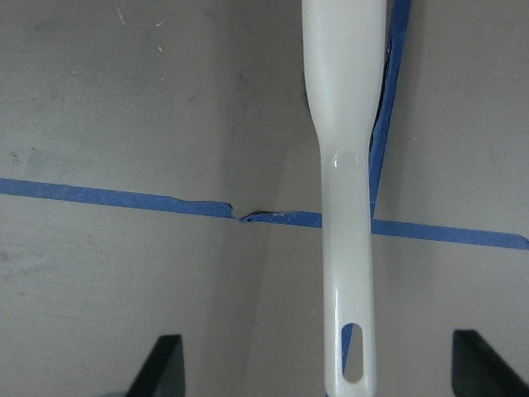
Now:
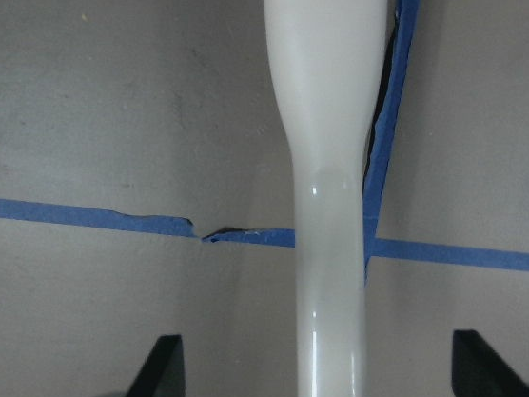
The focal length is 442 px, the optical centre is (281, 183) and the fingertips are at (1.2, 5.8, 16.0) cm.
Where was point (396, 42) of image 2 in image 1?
[388, 70]
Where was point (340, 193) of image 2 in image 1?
[354, 172]
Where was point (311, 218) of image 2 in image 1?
[333, 194]
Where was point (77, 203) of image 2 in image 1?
[143, 190]
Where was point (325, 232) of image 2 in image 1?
[344, 205]
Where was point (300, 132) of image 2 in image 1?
[325, 125]
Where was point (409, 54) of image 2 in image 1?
[397, 79]
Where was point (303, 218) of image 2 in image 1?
[328, 194]
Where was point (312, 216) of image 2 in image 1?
[334, 192]
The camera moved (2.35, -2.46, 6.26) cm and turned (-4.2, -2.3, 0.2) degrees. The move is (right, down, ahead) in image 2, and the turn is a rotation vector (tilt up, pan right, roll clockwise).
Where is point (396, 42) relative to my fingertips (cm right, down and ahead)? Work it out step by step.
Match in image 1: (388, 70)
Lens distortion: small
Without the rotation = (388, 70) rotated by (4.2, 2.3, -0.2) degrees = (409, 33)
Shift in x = 409 − 396 = 13 px
Pixels from centre = 409 − 281 = 128 px
Depth = (focal length × move right − pixels from centre × move ahead) / shift = (442 × 2.35 − 128 × 6.26) / 13 = (1038.7 − 801.28) / 13 = 237.42 / 13 = 18.3 cm
Right of the camera = (x − centre x) × depth / focal length = (396 − 281) × 18.3 / 442 = 4.8 cm
Down from the camera = (y − centre y) × depth / focal length = (42 − 183) × 18.3 / 442 = -5.8 cm
Offset = (right, down, depth) − fingertips = (4.8, -5.8, 18.3) − (1.2, 5.8, 16.0) = (3.6, -11.6, 2.3) cm
Would closing now pinch that exact spot? no
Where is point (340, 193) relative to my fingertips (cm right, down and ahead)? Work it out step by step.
Match in image 1: (354, 172)
Lens distortion: small
Without the rotation = (354, 172) rotated by (4.2, 2.3, -0.2) degrees = (373, 139)
Shift in y = 139 − 193 = -54 px
Pixels from centre = 139 − 183 = -44 px
Depth = (focal length × move down − pixels from centre × move ahead) / shift = (442 × (-2.46) − (-44) × 6.26) / (-54) = (-1087.32 − (-275.44)) / (-54) = -811.88 / (-54) = 15.0 cm
Right of the camera = (x − centre x) × depth / focal length = (340 − 281) × 15.0 / 442 = 2.0 cm
Down from the camera = (y − centre y) × depth / focal length = (193 − 183) × 15.0 / 442 = 0.3 cm
Offset = (right, down, depth) − fingertips = (2.0, 0.3, 15.0) − (1.2, 5.8, 16.0) = (0.8, -5.5, -1.0) cm
Would closing now pinch that exact spot? no
